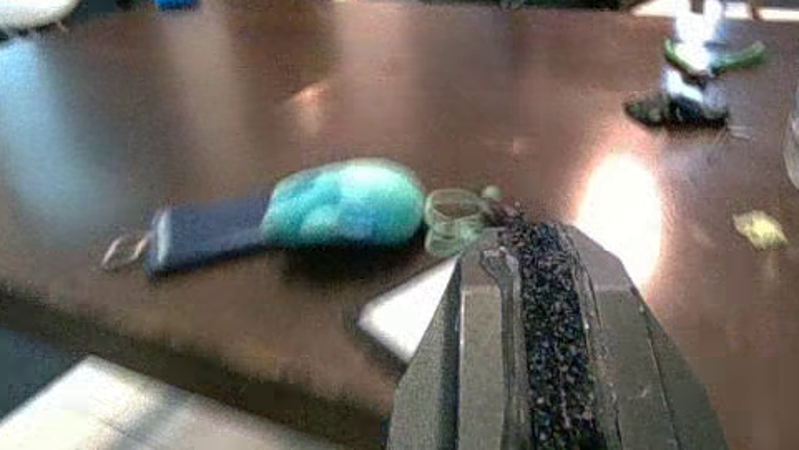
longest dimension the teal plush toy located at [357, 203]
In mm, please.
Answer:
83
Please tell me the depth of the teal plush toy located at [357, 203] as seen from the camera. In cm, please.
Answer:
35.7
